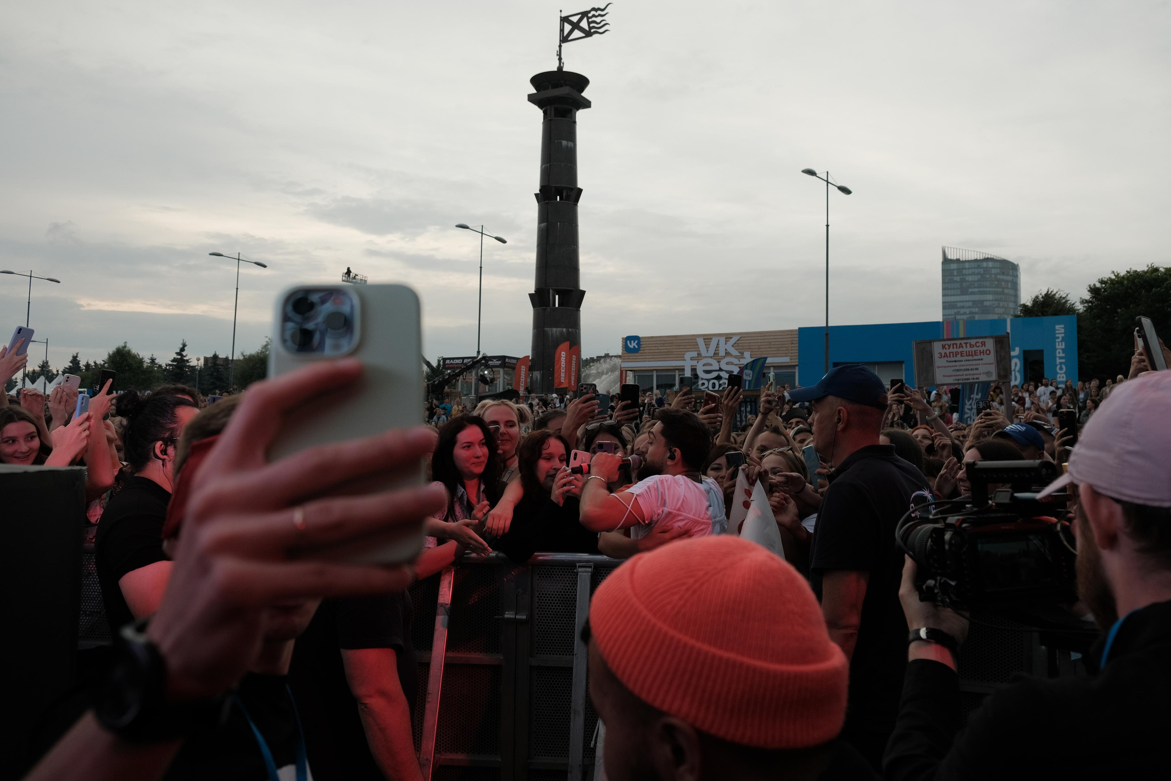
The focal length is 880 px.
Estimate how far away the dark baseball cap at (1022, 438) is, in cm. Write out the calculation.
Edges: (997, 431), (1044, 450)
Physical span ≈ 24.0 cm
Span in the image = √((1044 − 997)² + (450 − 431)²) = 51 px
Depth = focal length × physical span / span in the image = 880 × 24.0 / 51 = 414.1 cm
